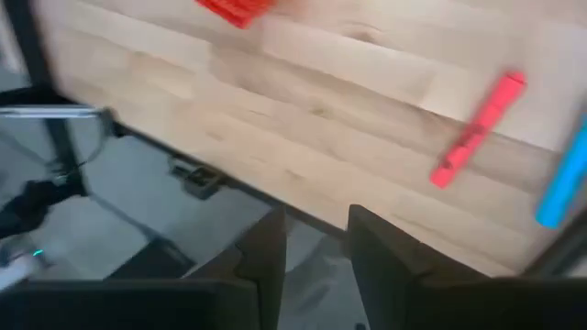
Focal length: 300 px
Prompt: If y increases upward from the bottom of the image, is the y of the red marker seen at (506, 92) minus the y of the blue marker seen at (565, 184) positive or negative?
Response: Positive

Prompt: Sliding the camera sideways to get the red marker seen at (506, 92) out of the shot quickest, which way should it move, right or left?
Response: Left

Prompt: Before grasping, the arm should get the red marker seen at (506, 92) into the image centre. Should the camera yaw right or left?
Response: Right

